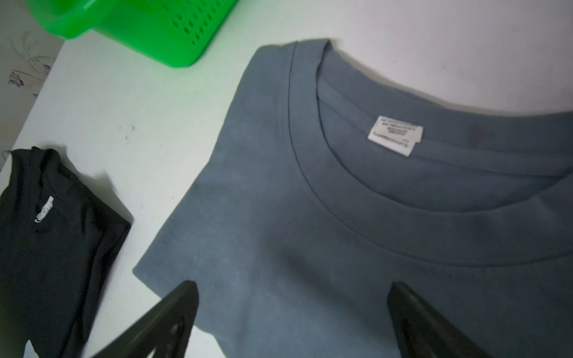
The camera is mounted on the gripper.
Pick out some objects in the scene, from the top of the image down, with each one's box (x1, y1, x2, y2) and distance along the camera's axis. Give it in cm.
green plastic basket: [27, 0, 237, 67], 17.9 cm
gray t-shirt: [134, 40, 573, 358], 14.3 cm

